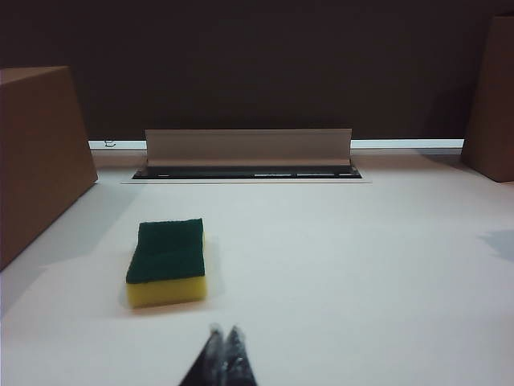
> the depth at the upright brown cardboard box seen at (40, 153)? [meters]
The upright brown cardboard box seen at (40, 153) has a depth from the camera of 0.440m.
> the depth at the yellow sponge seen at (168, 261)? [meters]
The yellow sponge seen at (168, 261) has a depth from the camera of 0.347m.
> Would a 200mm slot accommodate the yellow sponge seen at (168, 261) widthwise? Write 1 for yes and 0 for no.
1
